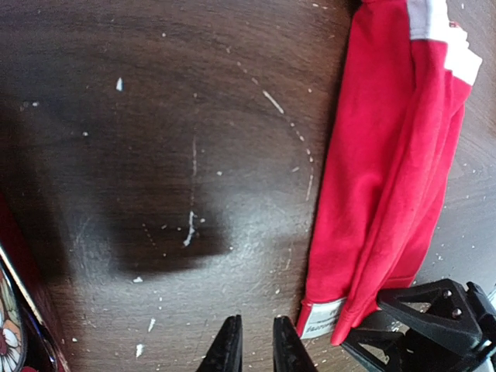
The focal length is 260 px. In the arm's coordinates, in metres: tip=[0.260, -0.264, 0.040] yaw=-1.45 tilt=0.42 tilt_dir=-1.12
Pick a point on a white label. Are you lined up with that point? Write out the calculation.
White label: pixel (324, 314)
Where the gripper would land: (232, 282)
Error right in the image ≈ 0.050 m
Error up in the image ≈ -0.031 m
Image right, in the arm's axes = (cos(yaw), sin(yaw)) = (cos(-1.45), sin(-1.45)) = (0.121, -0.993)
Image up, in the arm's axes = (-sin(yaw), cos(yaw)) = (0.993, 0.121)
Move = error right × image right + error up × image up = 0.050 × (0.121, -0.993) + (-0.031) × (0.993, 0.121) = (-0.025, -0.053) m
New position = tip + move = (0.260, -0.264) + (-0.025, -0.053) = (0.235, -0.317) m
Length of the move = √((-0.025)² + (-0.053)²) = 0.059 m
Lined up (within 0.02 m)? 0.059 ≥ 0.02, so no
